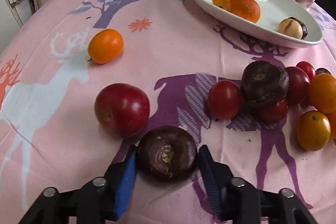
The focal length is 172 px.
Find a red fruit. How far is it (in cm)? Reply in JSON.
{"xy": [122, 109], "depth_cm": 11.0}
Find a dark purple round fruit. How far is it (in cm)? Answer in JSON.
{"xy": [168, 161], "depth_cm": 10.6}
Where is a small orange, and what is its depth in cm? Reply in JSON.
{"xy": [105, 45], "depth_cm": 15.9}
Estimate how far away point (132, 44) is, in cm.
19.1
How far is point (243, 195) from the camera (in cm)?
6.6
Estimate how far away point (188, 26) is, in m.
0.21
